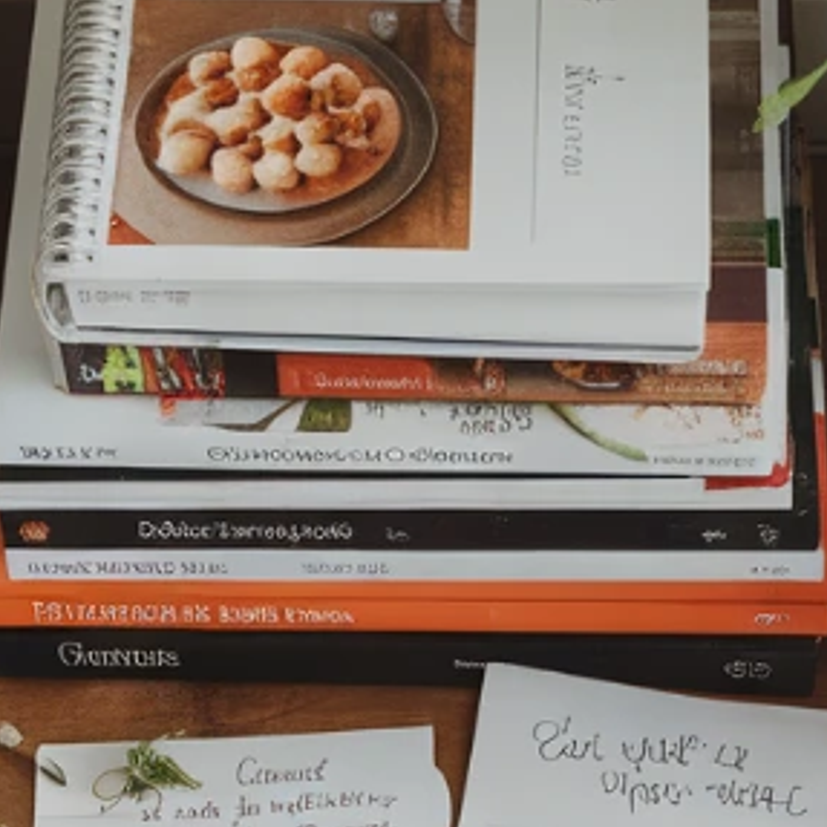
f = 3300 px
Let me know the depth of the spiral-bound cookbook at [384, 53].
101.0 cm
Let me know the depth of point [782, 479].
100.9 cm
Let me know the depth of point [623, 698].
107.6 cm
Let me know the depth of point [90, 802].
106.5 cm
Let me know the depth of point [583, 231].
97.5 cm
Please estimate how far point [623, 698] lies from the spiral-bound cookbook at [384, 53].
22.1 cm
